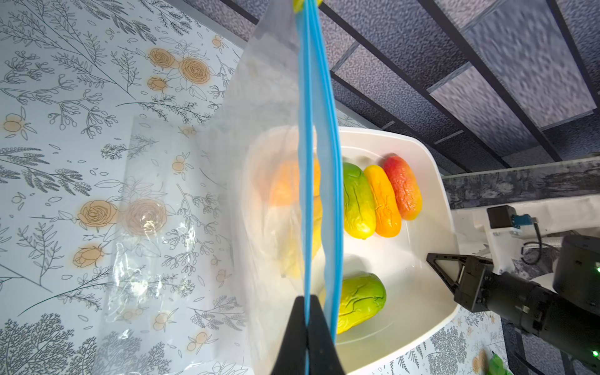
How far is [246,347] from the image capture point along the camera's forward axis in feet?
0.848

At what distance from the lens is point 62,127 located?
21.8 centimetres

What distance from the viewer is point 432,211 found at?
0.380 m

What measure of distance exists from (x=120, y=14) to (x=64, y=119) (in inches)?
5.95

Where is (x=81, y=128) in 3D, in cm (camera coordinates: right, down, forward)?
(-23.8, -5.8, 22.5)

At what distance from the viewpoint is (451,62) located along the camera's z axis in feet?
1.234

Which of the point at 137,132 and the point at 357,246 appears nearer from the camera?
the point at 137,132

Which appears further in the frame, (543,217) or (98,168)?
(543,217)

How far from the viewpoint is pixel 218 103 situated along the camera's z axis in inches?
12.29

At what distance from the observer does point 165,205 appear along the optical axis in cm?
24.9

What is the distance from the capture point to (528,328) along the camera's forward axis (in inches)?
9.94

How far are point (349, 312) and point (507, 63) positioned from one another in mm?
470

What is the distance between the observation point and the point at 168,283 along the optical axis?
0.765 feet

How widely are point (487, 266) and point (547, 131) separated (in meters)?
0.432

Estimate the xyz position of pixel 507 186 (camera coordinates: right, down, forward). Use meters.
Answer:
(0.456, 0.001, 0.469)

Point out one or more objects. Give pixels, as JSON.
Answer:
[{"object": "clear zip-top bag", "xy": [259, 129]}]

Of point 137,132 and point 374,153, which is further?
point 374,153

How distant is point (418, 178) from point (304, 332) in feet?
1.252
